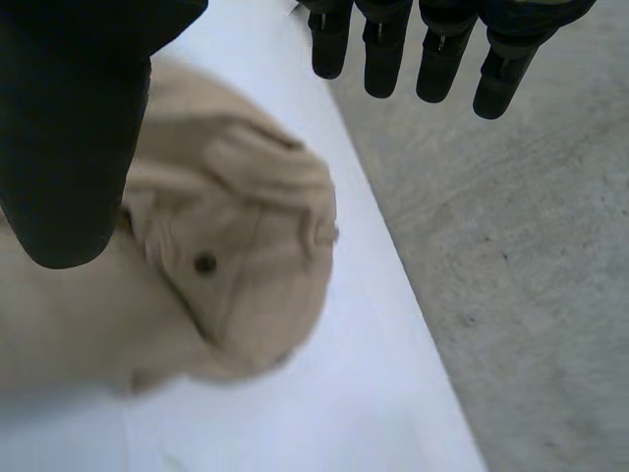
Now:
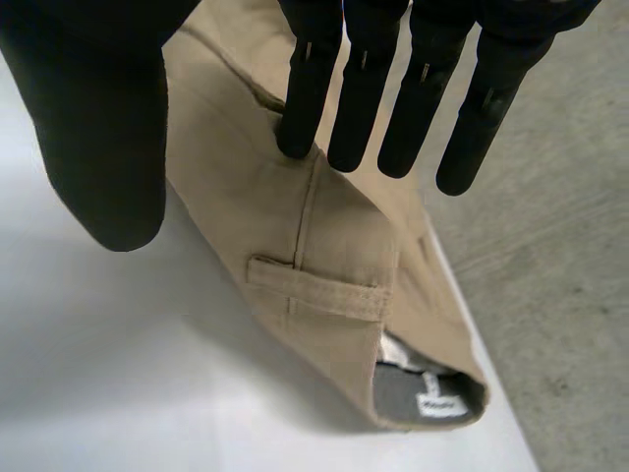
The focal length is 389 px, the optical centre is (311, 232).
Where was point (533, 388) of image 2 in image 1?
[450, 323]
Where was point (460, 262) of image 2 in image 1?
[394, 217]
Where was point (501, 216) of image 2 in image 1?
[427, 175]
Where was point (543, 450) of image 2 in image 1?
[456, 370]
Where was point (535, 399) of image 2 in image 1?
[451, 331]
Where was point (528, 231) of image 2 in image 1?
[448, 188]
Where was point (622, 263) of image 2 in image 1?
[521, 214]
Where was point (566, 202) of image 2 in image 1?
[479, 160]
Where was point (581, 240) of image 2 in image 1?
[490, 195]
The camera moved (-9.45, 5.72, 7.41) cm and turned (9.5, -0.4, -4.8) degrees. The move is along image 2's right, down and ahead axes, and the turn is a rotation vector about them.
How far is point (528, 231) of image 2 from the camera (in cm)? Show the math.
Same point in image 1: (448, 188)
Lens distortion: small
Corrected for the turn = (448, 188) rotated by (-9.5, 0.4, 4.8) degrees = (451, 264)
Disparity in x = 451 - 528 = -77 px
Pixels from centre = 451 - 311 = 140 px
Depth = (focal length × move right - pixels from centre × move ahead) / disparity = (389 × (-9.45) - 140 × 7.41) / (-77) = (-3676.05 - 1037.4) / (-77) = -4713.45 / (-77) = 61.2 cm
